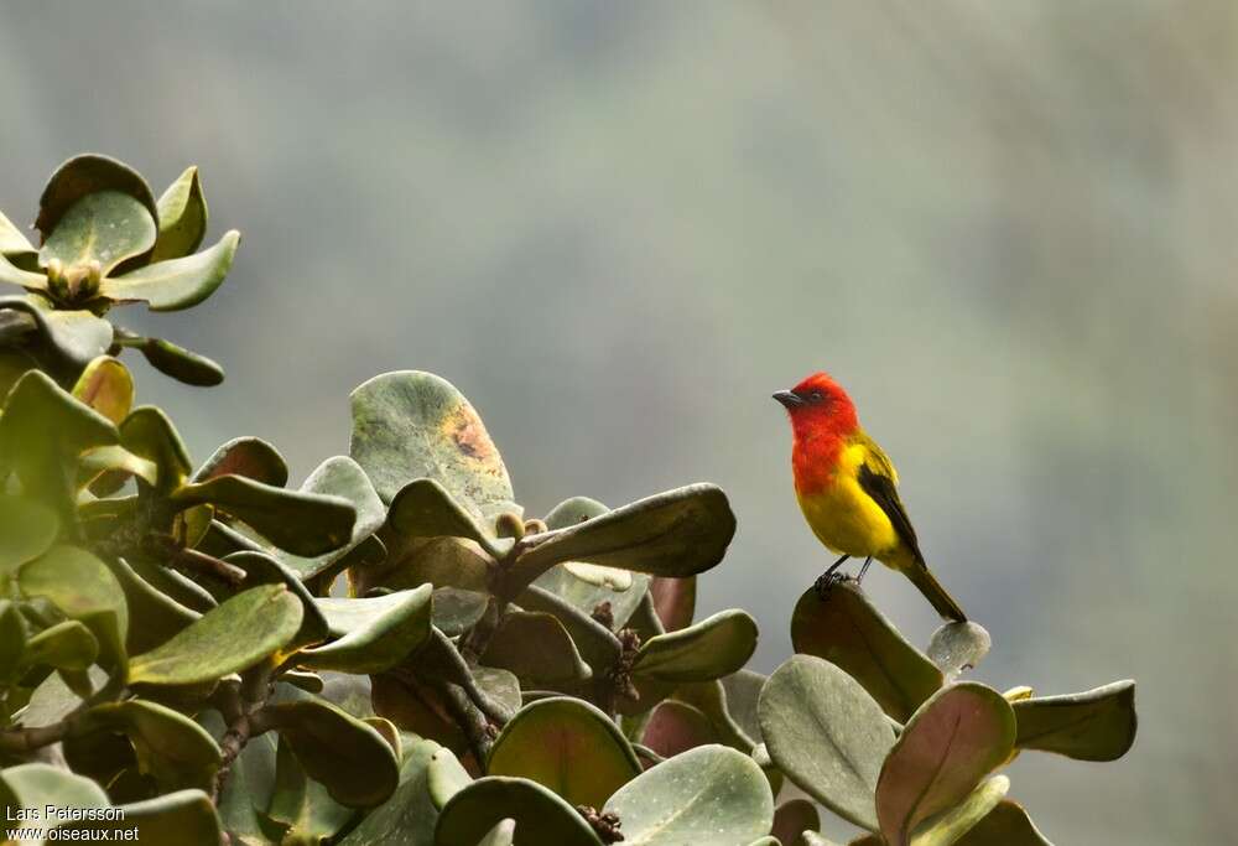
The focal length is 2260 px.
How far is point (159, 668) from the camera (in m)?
0.470
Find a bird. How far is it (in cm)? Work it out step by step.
Position in the image: (853, 491)
Edge pixels: (796, 387), (952, 619)
Span in the image = sqrt((952 - 796)^2 + (619 - 387)^2) = 280 px
Actual span ≈ 12.5 cm
Distance = focal length * actual span / span in the image = 2260 * 12.5 / 280 = 100.9 cm
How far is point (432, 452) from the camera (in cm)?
53.8
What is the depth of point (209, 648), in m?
0.471
